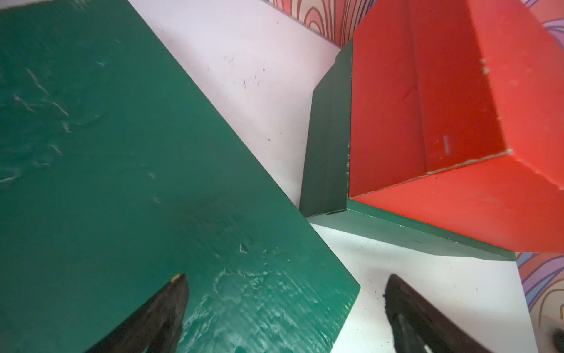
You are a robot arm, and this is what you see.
* **the surface at <327, 335> depth value:** 6.4 in.
* **the surface at <113, 224> distance from viewpoint:** 5.0 in.
* **the surface at <93, 111> vs the surface at <412, 305> farther:** The surface at <93, 111>.
* **spatial distance the surface at <115, 157> to the surface at <453, 146>:** 8.8 in.
* **greater camera distance (the surface at <453, 146>, the surface at <213, 200>):** The surface at <213, 200>.
* **the surface at <115, 157> depth from viewpoint:** 5.4 in.
* **straight-line distance the surface at <113, 224> to the surface at <412, 305>:** 6.6 in.
